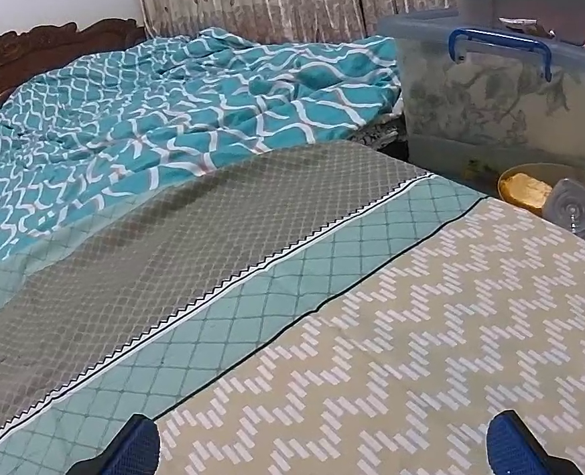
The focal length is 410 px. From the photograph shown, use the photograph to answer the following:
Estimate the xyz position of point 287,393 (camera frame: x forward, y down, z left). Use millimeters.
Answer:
(263, 104, 5)

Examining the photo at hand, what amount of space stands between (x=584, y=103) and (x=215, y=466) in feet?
1.925

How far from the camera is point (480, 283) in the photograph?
0.318 m

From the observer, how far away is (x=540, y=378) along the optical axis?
0.230 meters

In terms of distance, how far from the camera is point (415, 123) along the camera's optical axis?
0.682 metres

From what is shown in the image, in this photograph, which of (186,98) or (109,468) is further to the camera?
(186,98)

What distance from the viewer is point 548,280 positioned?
30.5 centimetres

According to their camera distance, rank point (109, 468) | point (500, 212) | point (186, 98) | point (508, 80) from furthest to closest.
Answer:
point (186, 98) > point (508, 80) > point (500, 212) > point (109, 468)

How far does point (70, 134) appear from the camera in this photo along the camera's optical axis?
1.185 metres

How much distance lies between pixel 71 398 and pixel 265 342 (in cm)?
17.5

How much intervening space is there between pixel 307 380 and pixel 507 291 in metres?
0.180

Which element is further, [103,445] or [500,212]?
[500,212]

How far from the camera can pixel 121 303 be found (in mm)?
385

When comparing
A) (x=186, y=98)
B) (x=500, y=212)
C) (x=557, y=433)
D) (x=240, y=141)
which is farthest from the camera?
(x=186, y=98)

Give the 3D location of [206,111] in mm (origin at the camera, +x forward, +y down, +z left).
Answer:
(885, -287, 195)

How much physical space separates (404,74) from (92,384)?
0.631m

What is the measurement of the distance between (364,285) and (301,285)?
55 millimetres

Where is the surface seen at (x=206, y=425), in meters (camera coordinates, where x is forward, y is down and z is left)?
(0.252, 0.124, 0.060)

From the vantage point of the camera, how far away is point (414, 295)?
0.320m

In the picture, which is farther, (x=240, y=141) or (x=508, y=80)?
(x=240, y=141)

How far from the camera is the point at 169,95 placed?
1.272m

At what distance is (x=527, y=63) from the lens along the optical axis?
46.5 cm

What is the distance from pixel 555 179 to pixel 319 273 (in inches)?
15.72
